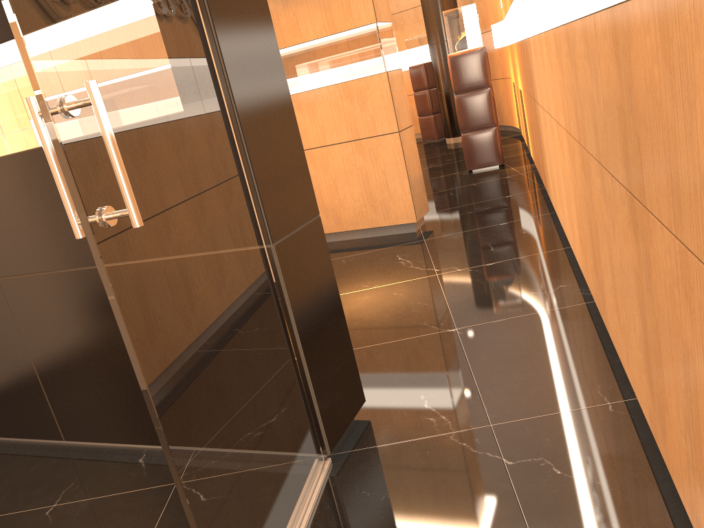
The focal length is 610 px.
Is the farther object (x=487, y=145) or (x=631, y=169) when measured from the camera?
(x=487, y=145)

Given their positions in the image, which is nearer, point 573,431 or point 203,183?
point 203,183

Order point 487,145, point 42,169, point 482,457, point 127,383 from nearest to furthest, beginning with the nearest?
point 482,457
point 42,169
point 127,383
point 487,145

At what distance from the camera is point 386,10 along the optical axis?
5.31m

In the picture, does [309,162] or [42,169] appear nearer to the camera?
[42,169]

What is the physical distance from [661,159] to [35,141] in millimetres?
2251

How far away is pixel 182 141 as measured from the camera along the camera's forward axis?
1724mm

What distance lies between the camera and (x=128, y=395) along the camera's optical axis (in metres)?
2.75

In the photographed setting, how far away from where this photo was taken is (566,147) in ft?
10.9

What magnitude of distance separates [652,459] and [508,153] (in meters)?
7.12

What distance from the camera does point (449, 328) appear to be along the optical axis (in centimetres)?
344

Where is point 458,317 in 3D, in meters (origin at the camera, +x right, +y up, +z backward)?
(0.62, -0.31, -3.56)

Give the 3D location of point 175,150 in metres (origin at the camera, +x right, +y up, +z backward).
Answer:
(-0.49, 0.31, -1.68)

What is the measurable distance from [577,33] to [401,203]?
3322 millimetres

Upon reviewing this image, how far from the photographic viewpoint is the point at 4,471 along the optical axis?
3006 mm

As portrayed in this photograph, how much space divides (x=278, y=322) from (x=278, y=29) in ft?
13.1

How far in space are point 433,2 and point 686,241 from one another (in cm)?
1024

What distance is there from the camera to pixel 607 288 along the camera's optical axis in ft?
8.39

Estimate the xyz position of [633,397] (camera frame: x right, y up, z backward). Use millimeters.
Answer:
(1115, -529, -2414)

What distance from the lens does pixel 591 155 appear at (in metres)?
2.44

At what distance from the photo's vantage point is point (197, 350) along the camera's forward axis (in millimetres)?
1633

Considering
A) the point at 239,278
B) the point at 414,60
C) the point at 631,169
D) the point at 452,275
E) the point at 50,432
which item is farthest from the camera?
the point at 414,60

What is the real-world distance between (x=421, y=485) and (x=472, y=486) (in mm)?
184
